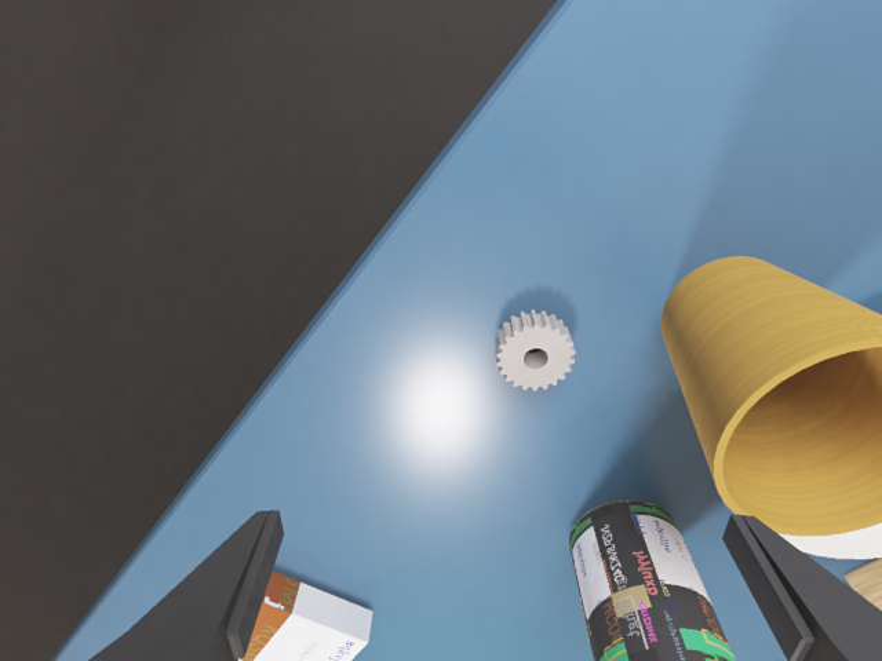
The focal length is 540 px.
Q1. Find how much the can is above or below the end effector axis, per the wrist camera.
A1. 15.0 centimeters down

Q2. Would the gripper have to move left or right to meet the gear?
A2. right

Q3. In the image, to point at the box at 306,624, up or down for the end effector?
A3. down

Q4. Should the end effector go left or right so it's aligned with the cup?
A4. right

